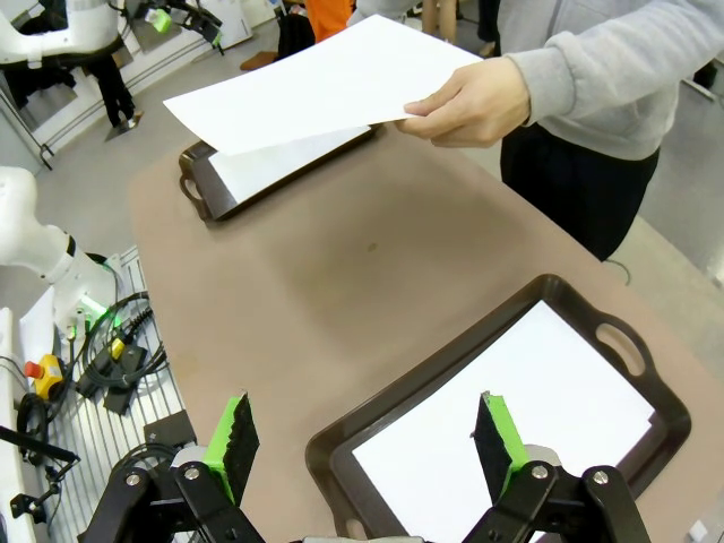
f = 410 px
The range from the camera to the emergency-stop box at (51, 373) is 709mm.
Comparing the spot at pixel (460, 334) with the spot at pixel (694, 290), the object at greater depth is the spot at pixel (694, 290).
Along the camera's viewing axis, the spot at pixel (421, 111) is 365mm out.
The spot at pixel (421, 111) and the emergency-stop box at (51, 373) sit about 909mm from each other.
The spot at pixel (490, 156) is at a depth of 1916mm.
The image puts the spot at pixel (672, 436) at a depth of 357mm.
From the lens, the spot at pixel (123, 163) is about 2631mm away.
